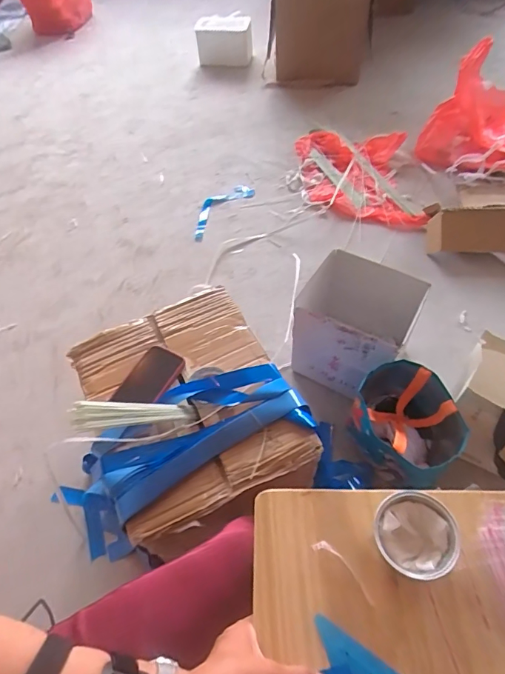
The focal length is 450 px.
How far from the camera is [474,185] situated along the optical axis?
1.619 metres

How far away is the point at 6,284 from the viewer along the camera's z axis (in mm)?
1487

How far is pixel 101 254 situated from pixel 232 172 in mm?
635

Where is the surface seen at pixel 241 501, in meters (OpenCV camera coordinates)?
(-0.018, 0.270, 0.730)

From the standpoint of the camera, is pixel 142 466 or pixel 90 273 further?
pixel 90 273

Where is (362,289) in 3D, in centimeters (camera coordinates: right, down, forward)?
(27.1, -11.8, 109.7)

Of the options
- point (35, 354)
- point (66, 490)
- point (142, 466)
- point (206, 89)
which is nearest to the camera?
point (142, 466)

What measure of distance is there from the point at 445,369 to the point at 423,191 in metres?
0.791

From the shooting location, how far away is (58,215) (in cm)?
167.1

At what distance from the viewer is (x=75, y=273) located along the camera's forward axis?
1.490m

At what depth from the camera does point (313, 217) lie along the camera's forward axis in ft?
5.201

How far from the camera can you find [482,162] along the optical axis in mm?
1649

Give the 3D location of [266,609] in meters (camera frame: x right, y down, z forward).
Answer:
(0.015, 0.278, 0.454)

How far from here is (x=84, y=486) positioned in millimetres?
1083

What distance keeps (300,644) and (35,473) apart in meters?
0.892

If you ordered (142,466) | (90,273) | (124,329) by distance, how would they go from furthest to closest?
1. (90,273)
2. (124,329)
3. (142,466)

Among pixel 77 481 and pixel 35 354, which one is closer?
pixel 77 481

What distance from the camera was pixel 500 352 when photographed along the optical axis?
938 mm

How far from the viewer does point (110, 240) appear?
159.5 cm

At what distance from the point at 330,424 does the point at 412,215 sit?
852 mm

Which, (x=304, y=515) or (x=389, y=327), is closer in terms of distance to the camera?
(x=304, y=515)

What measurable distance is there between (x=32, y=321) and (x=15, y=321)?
0.178ft

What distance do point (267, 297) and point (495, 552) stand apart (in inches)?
39.91
